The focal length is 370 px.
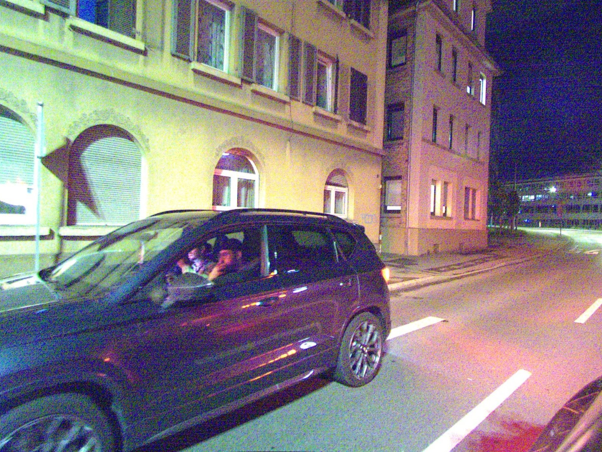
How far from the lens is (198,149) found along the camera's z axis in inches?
313

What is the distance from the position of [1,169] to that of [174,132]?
3.04 meters

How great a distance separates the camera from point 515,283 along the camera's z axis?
32.5ft

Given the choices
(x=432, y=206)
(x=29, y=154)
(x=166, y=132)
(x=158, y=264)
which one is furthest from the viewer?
(x=432, y=206)

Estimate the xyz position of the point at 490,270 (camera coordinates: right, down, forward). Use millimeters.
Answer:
(6123, 1381, 12628)

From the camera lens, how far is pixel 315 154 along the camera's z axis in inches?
428

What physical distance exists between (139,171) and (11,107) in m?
2.27

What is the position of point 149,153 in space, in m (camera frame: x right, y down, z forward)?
(-2.97, -1.37, 7.13)

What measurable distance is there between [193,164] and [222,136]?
1.01m

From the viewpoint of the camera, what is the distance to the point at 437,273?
10.8 meters

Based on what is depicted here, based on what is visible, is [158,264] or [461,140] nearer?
[158,264]

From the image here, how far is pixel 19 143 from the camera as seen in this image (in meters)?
5.68

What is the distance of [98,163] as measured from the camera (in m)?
6.59

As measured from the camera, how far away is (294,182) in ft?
33.7

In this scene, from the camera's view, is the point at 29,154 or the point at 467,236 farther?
the point at 467,236

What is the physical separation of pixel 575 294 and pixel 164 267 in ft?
29.2

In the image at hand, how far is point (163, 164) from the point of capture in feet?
24.2

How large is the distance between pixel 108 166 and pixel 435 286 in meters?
7.67

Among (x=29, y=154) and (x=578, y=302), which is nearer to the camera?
(x=29, y=154)

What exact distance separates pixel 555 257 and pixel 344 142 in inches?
479

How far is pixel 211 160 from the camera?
819 centimetres

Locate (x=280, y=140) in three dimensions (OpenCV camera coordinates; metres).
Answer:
(-0.56, -2.16, 9.80)

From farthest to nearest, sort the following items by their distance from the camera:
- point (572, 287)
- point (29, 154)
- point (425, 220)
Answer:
1. point (425, 220)
2. point (572, 287)
3. point (29, 154)
